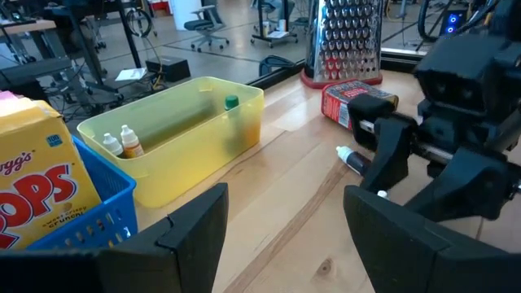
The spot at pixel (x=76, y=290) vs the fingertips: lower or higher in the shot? lower
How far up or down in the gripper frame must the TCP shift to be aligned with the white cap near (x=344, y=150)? 0.048 m down
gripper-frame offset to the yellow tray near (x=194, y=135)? 0.078 m to the left; 0.021 m down; 0.151 m forward
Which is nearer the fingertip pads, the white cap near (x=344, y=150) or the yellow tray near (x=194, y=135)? yellow tray
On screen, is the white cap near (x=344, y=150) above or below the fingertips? above
